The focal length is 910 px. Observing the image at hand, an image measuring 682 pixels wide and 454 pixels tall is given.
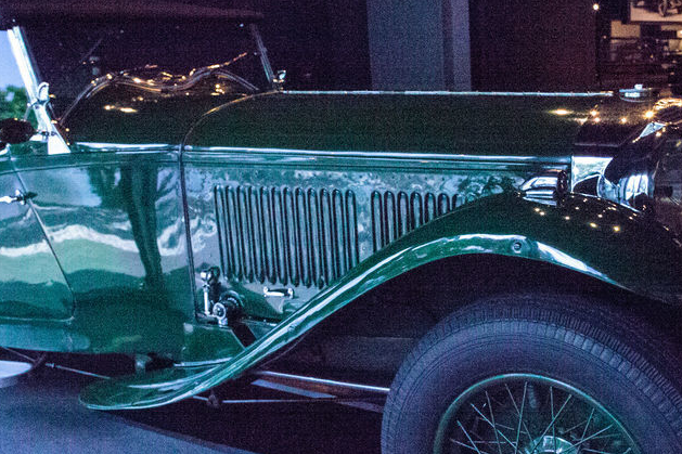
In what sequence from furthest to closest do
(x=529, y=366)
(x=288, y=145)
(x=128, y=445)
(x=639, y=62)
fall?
(x=639, y=62) → (x=128, y=445) → (x=288, y=145) → (x=529, y=366)

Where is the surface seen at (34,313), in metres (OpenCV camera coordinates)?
(-1.09, 0.32, 3.48)

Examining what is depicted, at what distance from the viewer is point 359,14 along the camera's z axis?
30.8 feet

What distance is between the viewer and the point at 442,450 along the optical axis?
216cm

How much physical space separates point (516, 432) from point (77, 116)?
195 cm

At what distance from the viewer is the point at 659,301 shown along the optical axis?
193 centimetres

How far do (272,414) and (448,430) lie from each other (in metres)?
1.51

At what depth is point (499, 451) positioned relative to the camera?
214cm

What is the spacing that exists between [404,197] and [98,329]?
4.19 feet

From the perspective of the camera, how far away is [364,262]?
91.0 inches

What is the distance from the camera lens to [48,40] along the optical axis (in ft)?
11.2

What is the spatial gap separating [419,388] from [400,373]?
0.08m

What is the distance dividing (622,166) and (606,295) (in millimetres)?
329

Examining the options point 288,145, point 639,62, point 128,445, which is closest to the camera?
point 288,145

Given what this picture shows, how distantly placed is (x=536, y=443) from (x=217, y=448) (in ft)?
4.69

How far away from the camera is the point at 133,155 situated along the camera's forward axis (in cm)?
314

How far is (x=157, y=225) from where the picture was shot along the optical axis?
3.17m

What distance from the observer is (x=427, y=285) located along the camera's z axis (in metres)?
2.63

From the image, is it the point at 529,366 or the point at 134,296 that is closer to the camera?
the point at 529,366

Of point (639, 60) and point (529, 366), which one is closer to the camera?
point (529, 366)

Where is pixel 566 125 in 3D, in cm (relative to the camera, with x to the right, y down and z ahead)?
(62, -28, 246)

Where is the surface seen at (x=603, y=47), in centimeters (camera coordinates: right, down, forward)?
(339, -234, 1162)

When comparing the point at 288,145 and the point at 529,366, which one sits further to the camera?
the point at 288,145
